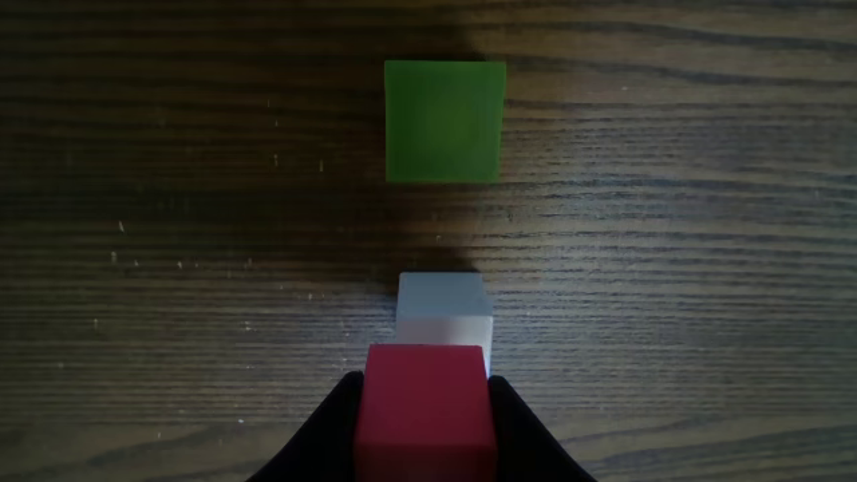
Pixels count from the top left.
Input: Teleop here, how wide is the green cube at pixel [445, 94] so I can set the jaws? Tell me briefly.
Output: Best guess: 0.026 m.
Input: Of the red cube at pixel [423, 437] and the green cube at pixel [445, 94], which sits deeper in the scene? Answer in a sentence.
Output: The green cube is further.
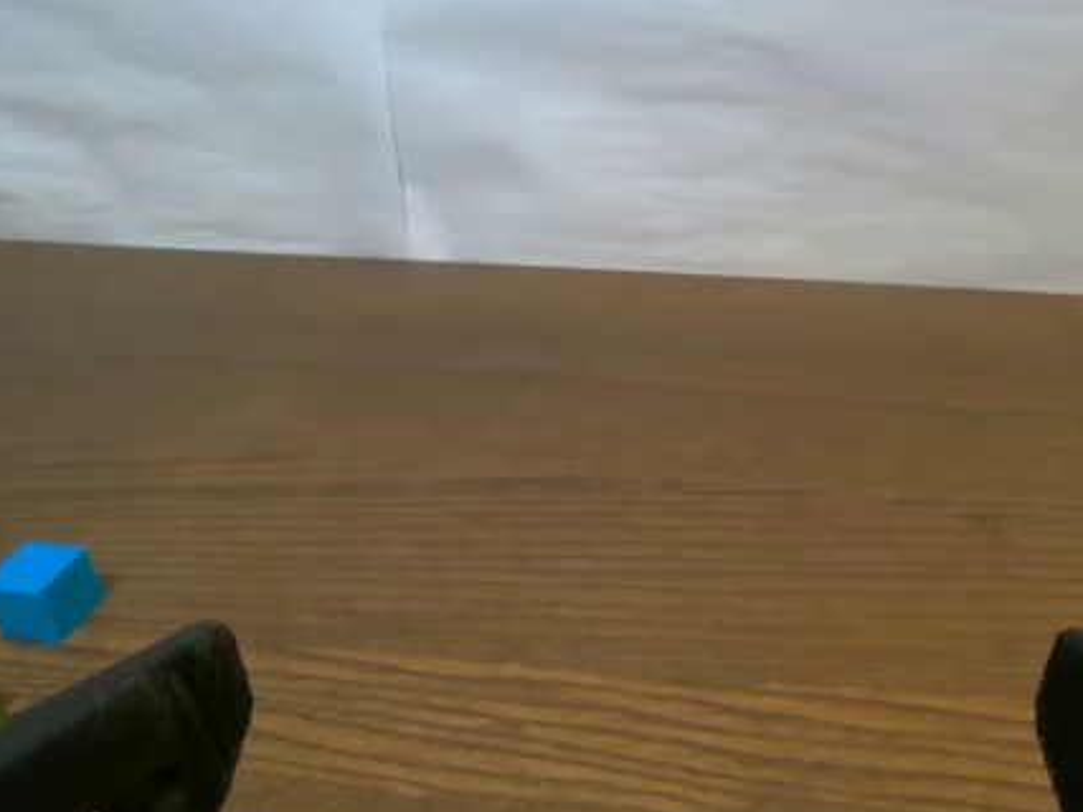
Input: Teleop here, how wide is the small blue cube so I can set the jaws? Tell me briefly.
Output: Best guess: 0.042 m.
